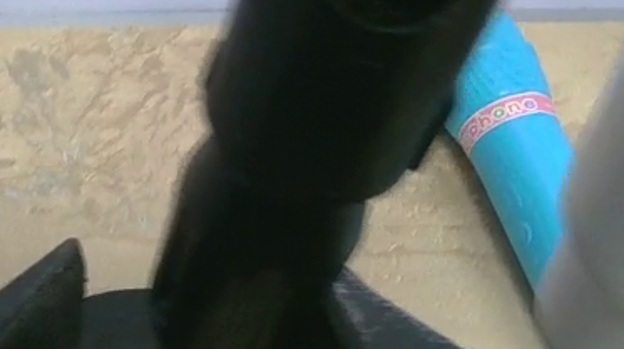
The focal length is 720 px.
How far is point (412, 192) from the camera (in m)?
0.277
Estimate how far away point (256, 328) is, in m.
0.101
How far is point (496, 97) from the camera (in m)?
0.268
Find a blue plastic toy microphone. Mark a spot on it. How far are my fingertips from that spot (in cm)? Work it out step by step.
Where the fingertips would meet: pixel (190, 250), depth ≈ 14.8 cm
Blue plastic toy microphone: pixel (506, 129), depth ≈ 26.1 cm
Forward = object depth - fingertip depth = 26.1 - 14.8 = 11.3 cm
Right of the fingertips ≈ 10.9 cm
Down from the fingertips ≈ -2.5 cm
Distance = sqrt(forward^2 + right^2 + down^2) = sqrt(11.3^2 + 10.9^2 + (-2.5)^2) = 15.9 cm
